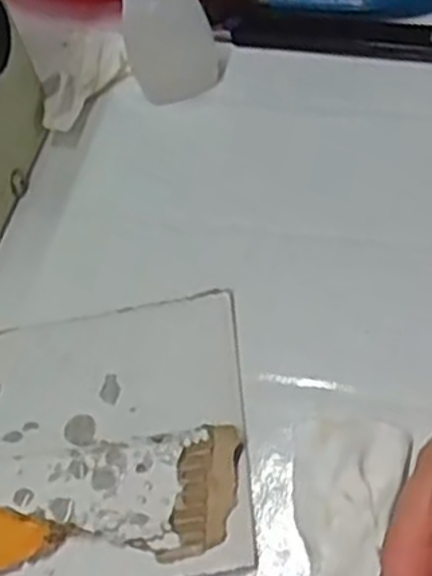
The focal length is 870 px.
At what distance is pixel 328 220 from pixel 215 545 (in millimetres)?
135

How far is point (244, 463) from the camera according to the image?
0.282 m

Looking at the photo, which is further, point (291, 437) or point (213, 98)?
point (213, 98)

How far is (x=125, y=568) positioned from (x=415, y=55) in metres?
0.237

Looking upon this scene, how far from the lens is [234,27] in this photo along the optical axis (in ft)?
1.291

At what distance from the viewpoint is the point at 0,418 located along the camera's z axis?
306mm

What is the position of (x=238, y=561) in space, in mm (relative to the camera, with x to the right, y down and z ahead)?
(7, 84, 262)

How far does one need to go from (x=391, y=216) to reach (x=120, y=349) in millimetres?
113

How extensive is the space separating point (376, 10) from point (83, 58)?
0.128 meters

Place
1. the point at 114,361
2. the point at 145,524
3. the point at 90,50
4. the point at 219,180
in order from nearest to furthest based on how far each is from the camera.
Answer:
1. the point at 145,524
2. the point at 114,361
3. the point at 219,180
4. the point at 90,50

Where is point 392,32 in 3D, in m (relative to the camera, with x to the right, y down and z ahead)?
(0.075, -0.107, 0.372)

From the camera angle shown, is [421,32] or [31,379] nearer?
[31,379]

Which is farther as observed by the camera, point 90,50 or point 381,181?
point 90,50

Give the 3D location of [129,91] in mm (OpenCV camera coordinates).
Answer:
(-37, -84, 388)

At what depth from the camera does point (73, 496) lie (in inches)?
10.93

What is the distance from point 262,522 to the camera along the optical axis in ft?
0.891

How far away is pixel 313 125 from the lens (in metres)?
0.364

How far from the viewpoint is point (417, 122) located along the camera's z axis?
35.5 centimetres

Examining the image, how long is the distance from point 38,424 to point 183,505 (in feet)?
0.203

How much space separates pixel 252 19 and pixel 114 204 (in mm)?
107

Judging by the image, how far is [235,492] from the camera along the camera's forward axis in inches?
10.81

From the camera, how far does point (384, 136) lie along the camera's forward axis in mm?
353

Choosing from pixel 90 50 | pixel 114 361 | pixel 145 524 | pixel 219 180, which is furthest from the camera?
pixel 90 50
